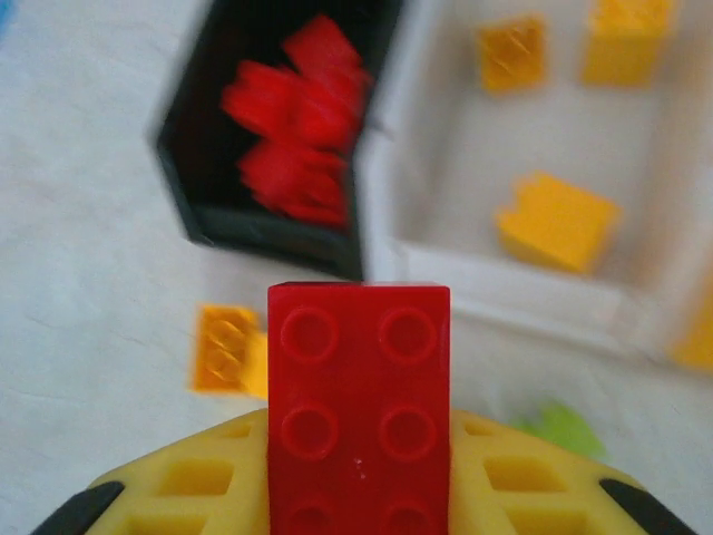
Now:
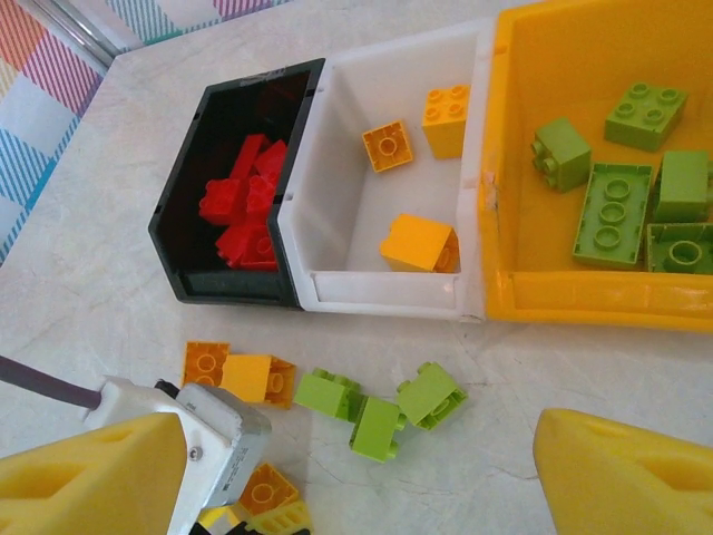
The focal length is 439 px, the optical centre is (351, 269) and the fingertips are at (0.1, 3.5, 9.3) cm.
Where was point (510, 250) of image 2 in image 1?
out of view
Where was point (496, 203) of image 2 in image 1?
out of view
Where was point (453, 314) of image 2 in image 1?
[608, 342]
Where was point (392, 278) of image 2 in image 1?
[524, 275]
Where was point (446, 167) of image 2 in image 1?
[598, 102]
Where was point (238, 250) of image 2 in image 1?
[279, 185]
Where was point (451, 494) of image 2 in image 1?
out of view
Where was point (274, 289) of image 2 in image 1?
[332, 253]
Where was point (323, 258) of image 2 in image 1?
[407, 220]
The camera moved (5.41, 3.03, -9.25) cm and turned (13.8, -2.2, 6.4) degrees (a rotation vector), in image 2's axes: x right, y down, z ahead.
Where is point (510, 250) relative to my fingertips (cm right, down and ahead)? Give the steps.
Same point in image 1: out of view, so can't triangulate
Depth by eye ≈ 24.7 cm
Right of the camera = (x - centre x) × depth / focal length = (510 - 351) × 24.7 / 439 = 8.9 cm
Down from the camera = (y - centre y) × depth / focal length = (250 - 269) × 24.7 / 439 = -1.1 cm
From the fingertips = (right, down, depth) - fingertips = (8.9, -1.1, 24.7) - (0.1, 3.5, 9.3) = (8.8, -4.6, 15.4) cm
Is that point where the fingertips would close? no
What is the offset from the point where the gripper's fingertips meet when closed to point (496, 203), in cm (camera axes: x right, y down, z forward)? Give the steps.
Same point in image 1: out of view, so can't triangulate
Depth by eye ≈ 21.0 cm
Right of the camera = (x - centre x) × depth / focal length = (496 - 351) × 21.0 / 439 = 6.9 cm
Down from the camera = (y - centre y) × depth / focal length = (203 - 269) × 21.0 / 439 = -3.2 cm
From the fingertips = (right, down, depth) - fingertips = (6.9, -3.2, 21.0) - (0.1, 3.5, 9.3) = (6.8, -6.7, 11.7) cm
Is that point where the fingertips would close? no
